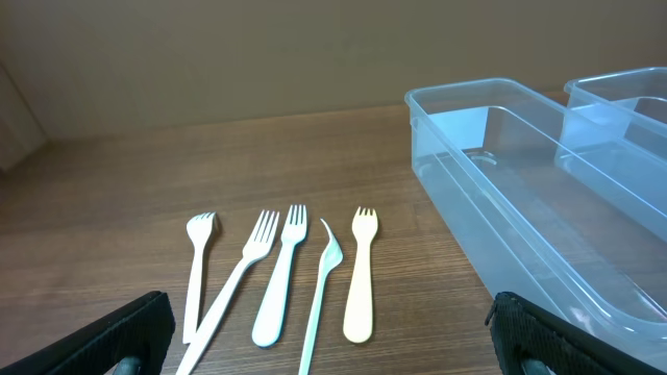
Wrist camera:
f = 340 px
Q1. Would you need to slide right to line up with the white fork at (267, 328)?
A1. Nope.

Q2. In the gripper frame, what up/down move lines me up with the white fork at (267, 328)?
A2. Down: 14.4 cm.

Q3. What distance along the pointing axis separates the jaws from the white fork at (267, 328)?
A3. About 12.0 cm.

